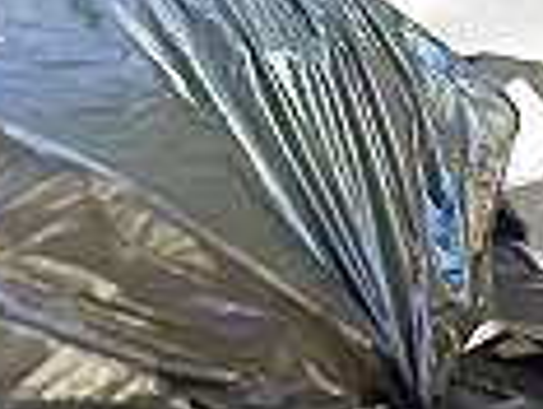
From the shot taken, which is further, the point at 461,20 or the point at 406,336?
the point at 461,20

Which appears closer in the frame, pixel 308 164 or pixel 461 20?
pixel 308 164

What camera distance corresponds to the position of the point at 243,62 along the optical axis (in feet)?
0.49

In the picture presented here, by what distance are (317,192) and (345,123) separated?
2.9 cm

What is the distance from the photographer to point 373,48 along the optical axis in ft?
0.53

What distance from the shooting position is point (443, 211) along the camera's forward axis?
0.15m

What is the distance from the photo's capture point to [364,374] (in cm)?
13.2

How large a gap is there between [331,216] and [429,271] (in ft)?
0.13

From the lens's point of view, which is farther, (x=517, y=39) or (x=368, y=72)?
(x=517, y=39)

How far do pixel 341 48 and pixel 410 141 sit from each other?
0.04m

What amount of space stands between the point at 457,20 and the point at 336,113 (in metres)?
0.81

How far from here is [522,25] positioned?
86.1 centimetres

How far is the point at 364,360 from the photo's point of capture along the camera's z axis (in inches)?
5.14

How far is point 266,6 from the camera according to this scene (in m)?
0.15

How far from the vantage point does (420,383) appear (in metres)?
0.13

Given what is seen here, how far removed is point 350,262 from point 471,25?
0.87 meters

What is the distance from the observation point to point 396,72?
0.532 feet

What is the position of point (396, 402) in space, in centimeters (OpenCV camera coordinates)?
(4.1, 6.4, 13.2)

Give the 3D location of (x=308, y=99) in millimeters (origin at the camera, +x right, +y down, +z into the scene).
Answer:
(13, -37, 147)

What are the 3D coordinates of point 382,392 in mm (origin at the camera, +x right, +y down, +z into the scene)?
(36, 61, 133)
